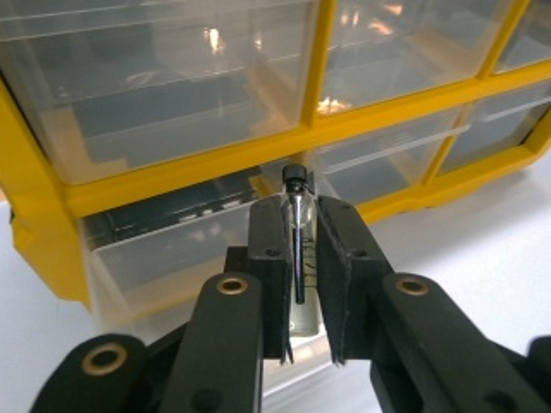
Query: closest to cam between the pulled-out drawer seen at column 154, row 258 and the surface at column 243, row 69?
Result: The surface at column 243, row 69.
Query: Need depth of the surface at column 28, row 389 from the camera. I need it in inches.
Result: 8.4 inches.
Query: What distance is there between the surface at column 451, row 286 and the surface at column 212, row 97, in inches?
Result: 8.7 inches.
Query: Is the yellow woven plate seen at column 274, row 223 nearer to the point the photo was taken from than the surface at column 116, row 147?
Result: No yellow woven plate in view.
